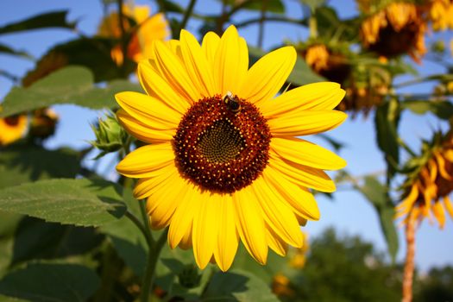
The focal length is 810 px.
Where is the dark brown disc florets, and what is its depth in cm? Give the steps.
Location: (222, 144)
Edges: (174, 150), (270, 137)
Apparent size = √((270 - 174)² + (150 - 137)²) = 97 px
Physical size ≈ 6.1 cm
Distance from the camera = focal length × physical size / apparent size = 810 × 6.1 / 97 = 50.9 cm
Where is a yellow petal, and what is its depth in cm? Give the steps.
Location: (304, 99)
Edges: (260, 110), (343, 91)
Apparent size = √((343 - 260)² + (110 - 91)²) = 85 px
Physical size ≈ 5.1 cm
Distance from the camera = focal length × physical size / apparent size = 810 × 5.1 / 85 = 48.6 cm
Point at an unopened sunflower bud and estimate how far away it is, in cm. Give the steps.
Location: (109, 135)
Edges: (108, 114), (110, 152)
Apparent size = √((110 - 108)² + (152 - 114)²) = 38 px
Physical size ≈ 2.4 cm
Distance from the camera = focal length × physical size / apparent size = 810 × 2.4 / 38 = 51.2 cm
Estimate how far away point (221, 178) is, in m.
0.512
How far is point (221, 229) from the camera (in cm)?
48.7
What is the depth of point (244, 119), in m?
0.506
